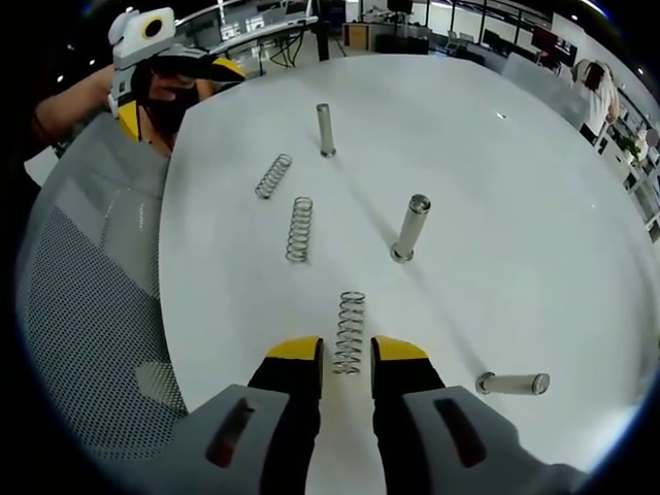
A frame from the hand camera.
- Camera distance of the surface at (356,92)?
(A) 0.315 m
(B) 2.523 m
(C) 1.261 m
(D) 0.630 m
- (A)
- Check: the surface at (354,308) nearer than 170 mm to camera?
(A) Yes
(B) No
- (A)
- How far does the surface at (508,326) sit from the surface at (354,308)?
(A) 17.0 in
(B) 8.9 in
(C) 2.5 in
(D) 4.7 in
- (D)
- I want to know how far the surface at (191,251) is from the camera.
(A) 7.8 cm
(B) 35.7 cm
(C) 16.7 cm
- (C)
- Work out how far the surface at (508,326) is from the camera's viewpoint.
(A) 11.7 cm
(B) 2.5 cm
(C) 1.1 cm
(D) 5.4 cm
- (A)
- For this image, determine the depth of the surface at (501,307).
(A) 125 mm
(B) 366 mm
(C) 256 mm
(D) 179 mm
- (A)
